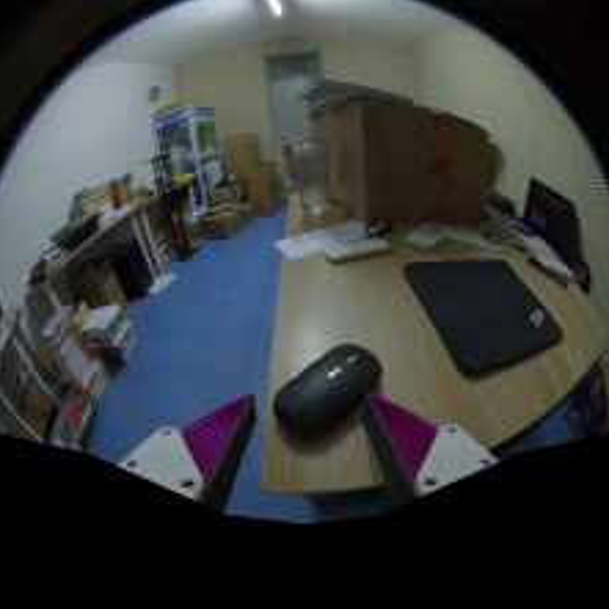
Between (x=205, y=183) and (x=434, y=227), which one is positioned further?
(x=205, y=183)

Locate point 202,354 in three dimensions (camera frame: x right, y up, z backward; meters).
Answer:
(-0.562, -0.273, -1.229)

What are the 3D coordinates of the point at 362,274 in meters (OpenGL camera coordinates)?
(0.089, 0.047, -0.364)

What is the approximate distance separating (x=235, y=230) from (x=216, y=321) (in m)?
1.491

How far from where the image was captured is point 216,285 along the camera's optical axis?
1782 mm

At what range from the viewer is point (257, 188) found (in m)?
2.833

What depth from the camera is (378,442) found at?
0.352ft

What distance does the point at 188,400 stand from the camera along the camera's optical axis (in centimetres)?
98.8

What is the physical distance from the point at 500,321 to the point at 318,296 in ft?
0.847

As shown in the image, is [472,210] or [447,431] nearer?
[447,431]

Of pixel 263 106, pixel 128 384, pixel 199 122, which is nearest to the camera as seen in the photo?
pixel 128 384

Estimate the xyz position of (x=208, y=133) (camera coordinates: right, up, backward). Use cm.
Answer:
(-137.7, 244.9, -258.2)

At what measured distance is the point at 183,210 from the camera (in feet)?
8.010

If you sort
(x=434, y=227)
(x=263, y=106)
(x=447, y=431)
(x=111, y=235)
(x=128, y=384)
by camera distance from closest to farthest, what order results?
(x=447, y=431), (x=434, y=227), (x=128, y=384), (x=111, y=235), (x=263, y=106)

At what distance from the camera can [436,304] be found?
0.277m

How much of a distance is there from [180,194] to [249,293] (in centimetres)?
178.4

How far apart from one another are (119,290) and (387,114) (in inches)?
83.65

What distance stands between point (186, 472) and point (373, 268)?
0.366m

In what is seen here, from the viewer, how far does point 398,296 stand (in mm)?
313

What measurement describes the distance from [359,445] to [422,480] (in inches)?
4.72

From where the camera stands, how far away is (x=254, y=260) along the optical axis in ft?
6.697

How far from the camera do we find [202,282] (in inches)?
72.20
